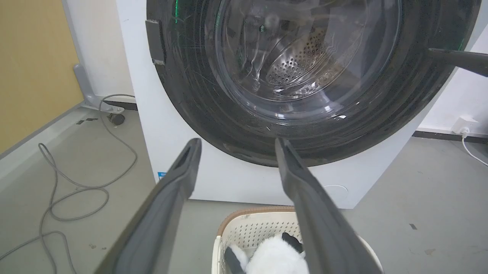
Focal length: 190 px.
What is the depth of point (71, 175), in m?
0.619
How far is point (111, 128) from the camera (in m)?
0.845
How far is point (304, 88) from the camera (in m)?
0.397
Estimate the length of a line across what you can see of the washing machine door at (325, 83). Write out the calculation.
Real size ≈ 47.5 cm
Edge pixels: (161, 83), (444, 83)
Size in pixels = 444 − 161 = 283 px
